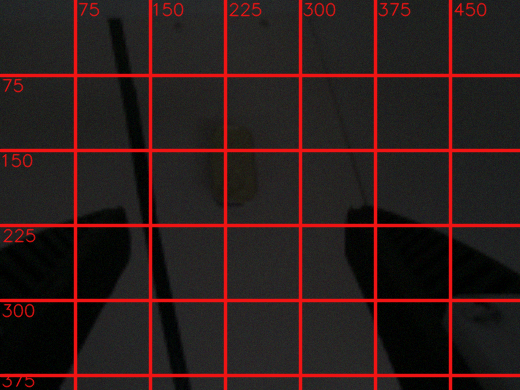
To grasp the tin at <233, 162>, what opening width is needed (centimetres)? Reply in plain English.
The width across the tin at <233, 162> works out to 5.7 cm.

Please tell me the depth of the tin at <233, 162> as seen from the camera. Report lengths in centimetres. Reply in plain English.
The camera is separated from the tin at <233, 162> by 40.7 cm.

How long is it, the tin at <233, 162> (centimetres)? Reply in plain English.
At its longest, the tin at <233, 162> measures roughly 10.4 cm.

